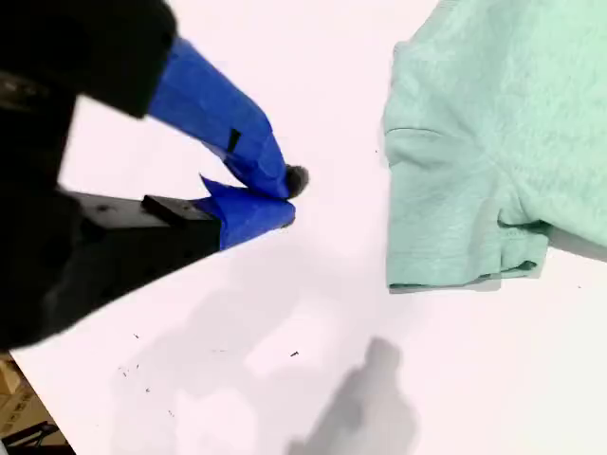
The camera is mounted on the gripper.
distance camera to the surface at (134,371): 27cm
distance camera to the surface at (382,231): 20cm
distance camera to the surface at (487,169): 17cm
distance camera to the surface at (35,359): 34cm
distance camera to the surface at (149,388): 26cm
